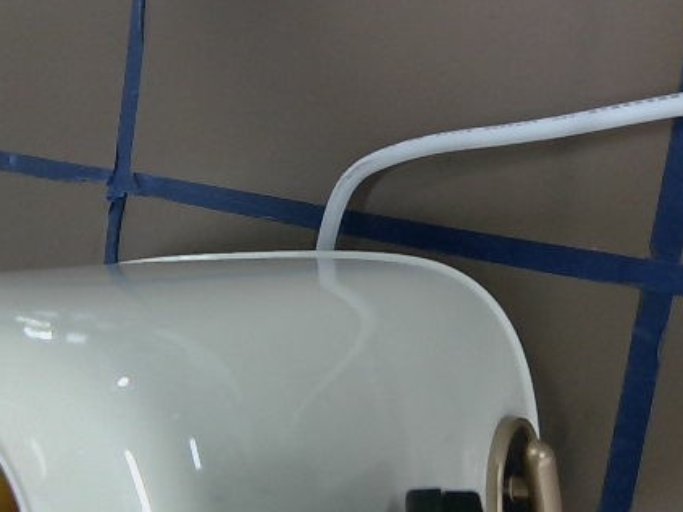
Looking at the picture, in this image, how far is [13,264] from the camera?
15.70 inches

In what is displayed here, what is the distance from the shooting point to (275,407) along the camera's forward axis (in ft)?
0.495

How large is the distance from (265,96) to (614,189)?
0.147m

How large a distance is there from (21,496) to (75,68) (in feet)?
0.894

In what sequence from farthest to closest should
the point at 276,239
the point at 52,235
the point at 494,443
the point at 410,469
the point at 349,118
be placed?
the point at 52,235 > the point at 276,239 > the point at 349,118 > the point at 494,443 > the point at 410,469

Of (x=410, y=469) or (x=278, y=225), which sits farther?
(x=278, y=225)

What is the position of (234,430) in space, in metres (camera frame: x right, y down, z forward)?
(-0.020, 0.033, 0.142)

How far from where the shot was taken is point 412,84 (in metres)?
0.275

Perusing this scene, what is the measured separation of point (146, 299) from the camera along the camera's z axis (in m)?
0.164

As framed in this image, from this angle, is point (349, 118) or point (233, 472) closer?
point (233, 472)

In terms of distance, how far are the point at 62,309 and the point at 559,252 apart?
159 millimetres

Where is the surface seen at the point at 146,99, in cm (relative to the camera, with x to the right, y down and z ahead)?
(-8.8, -7.1, 34.5)

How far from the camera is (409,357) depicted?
0.190 m

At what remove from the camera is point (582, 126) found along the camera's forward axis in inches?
9.44

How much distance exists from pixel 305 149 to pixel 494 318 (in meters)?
0.111

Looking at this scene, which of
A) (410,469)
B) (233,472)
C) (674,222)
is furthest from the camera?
(674,222)

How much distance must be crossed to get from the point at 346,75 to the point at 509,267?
3.88 inches

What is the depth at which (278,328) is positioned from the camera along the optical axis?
168 mm

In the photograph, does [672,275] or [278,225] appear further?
[278,225]

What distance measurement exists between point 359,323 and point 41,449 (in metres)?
0.077

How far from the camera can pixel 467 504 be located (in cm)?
14.8

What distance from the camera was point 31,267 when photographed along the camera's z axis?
1.285 ft

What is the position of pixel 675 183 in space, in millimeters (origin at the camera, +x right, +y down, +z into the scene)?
(105, -23, 227)
